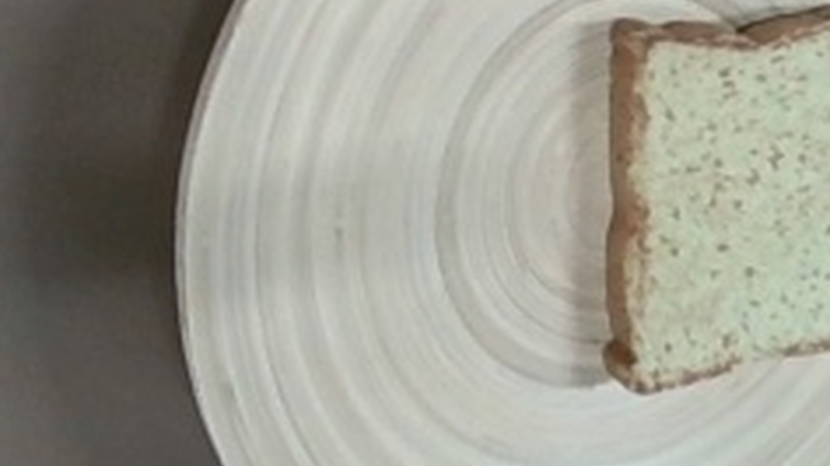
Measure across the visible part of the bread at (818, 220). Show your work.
Physical size ≈ 11.3 cm
Edges: (802, 12), (828, 347)
Size in pixels = √((828 - 802)² + (347 - 12)²) = 336 px
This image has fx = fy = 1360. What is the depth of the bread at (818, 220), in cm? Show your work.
Depth = focal length × physical size / size in pixels = 1360 × 11.3 / 336 = 45.7 cm
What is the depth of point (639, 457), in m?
0.456
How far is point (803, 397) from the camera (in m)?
0.473
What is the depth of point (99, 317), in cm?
38.0
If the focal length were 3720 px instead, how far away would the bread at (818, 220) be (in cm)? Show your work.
Depth = focal length × physical size / size in pixels = 3720 × 11.3 / 336 = 125.1 cm
